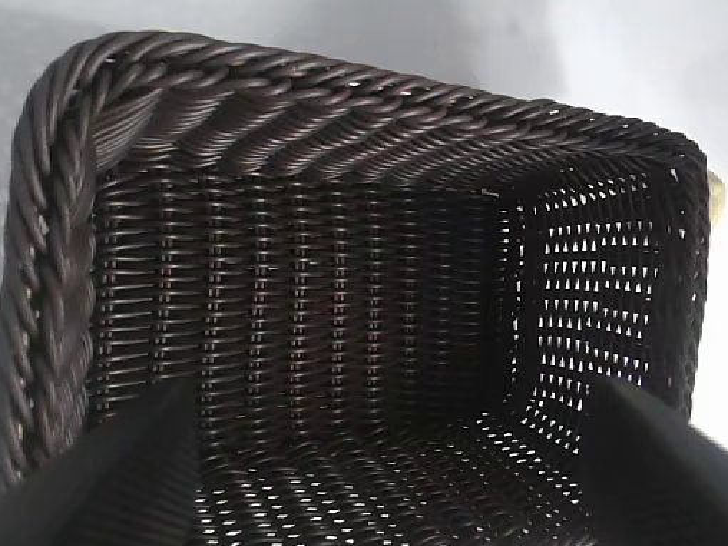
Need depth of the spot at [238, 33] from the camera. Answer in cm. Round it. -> 30 centimeters
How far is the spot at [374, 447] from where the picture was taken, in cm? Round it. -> 33 centimeters
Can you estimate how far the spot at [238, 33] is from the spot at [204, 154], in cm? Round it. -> 6 centimeters
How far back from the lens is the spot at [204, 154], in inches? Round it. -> 11 inches
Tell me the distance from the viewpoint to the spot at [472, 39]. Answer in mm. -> 363 millimeters
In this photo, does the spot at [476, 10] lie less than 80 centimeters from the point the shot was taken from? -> Yes
